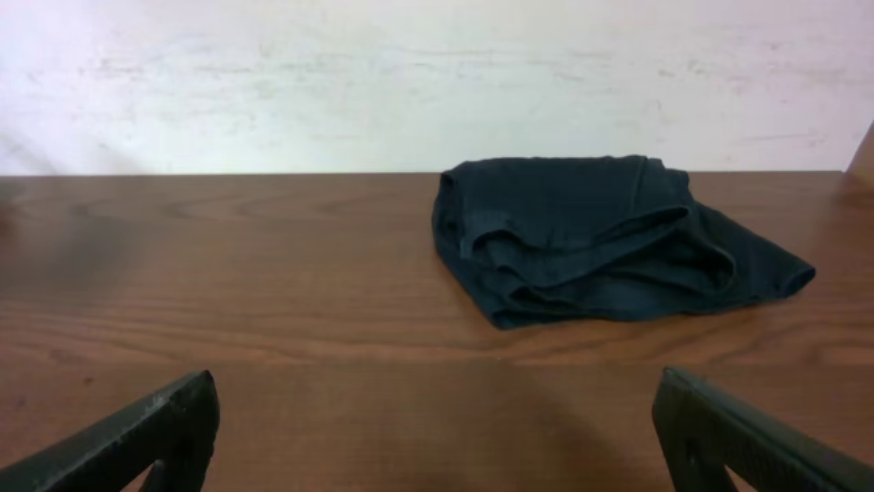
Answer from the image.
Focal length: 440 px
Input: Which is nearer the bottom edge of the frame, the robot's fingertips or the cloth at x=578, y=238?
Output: The robot's fingertips
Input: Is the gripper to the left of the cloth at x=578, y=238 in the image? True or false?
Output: True
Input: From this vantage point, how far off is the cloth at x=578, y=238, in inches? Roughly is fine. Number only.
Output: 16
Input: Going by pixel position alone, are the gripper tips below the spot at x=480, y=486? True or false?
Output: False
